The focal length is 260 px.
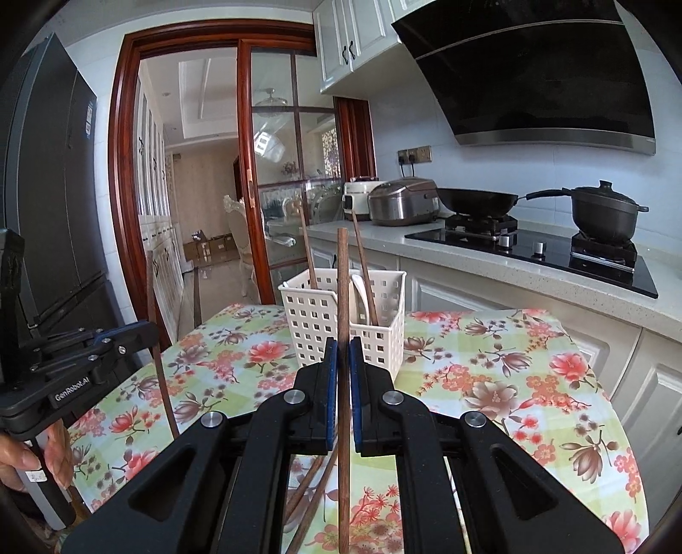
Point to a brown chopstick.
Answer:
(342,290)

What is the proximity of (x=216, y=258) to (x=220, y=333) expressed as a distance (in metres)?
4.374

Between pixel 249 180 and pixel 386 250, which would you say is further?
pixel 249 180

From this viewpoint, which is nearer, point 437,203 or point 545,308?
point 545,308

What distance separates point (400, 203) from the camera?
1.000 metres

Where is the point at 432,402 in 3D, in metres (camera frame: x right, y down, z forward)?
(0.109, 0.148, 0.289)

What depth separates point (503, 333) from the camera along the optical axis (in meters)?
0.396

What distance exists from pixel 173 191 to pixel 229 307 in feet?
13.767

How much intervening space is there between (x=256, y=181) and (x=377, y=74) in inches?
33.68

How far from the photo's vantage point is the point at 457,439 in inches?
2.42

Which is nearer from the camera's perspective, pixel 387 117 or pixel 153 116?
pixel 387 117

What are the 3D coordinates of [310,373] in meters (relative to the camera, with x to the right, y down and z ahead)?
(-0.012, 0.034, 0.093)

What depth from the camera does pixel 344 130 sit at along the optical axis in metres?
1.425

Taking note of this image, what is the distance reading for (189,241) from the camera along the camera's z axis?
4008 mm

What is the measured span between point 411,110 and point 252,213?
102.3cm

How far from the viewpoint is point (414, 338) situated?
431mm

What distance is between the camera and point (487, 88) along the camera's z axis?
649mm

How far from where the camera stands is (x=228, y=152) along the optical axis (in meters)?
4.008
